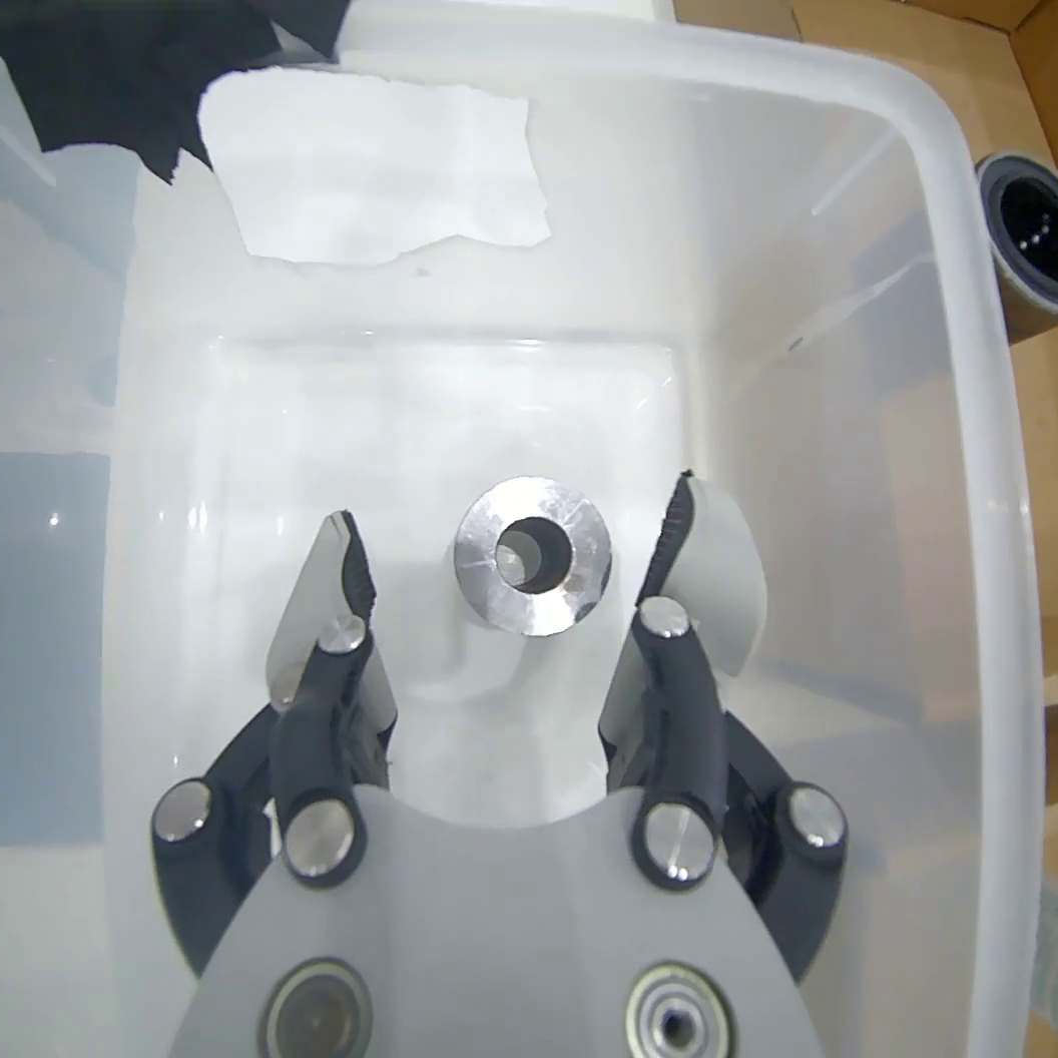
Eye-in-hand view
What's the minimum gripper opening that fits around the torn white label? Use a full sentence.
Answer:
The span of the torn white label from edge to edge is 7.0 cm.
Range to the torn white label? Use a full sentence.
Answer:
The torn white label has a depth from the camera of 10.3 cm.
